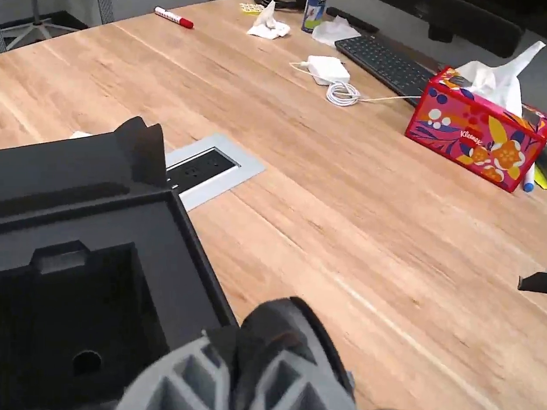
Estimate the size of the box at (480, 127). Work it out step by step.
Real span ≈ 22.6 cm
Endpoints: (422, 96), (536, 158)
Apparent span = √((536 - 422)² + (158 - 96)²) = 130 px
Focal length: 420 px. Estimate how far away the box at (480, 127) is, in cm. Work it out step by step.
Depth = focal length × real span / apparent span = 420 × 22.6 / 130 = 73.0 cm
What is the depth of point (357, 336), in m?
0.490
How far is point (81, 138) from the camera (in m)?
0.670
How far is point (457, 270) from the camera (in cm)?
58.5
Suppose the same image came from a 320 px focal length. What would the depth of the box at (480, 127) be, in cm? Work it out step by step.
Depth = focal length × real span / apparent span = 320 × 22.6 / 130 = 55.6 cm
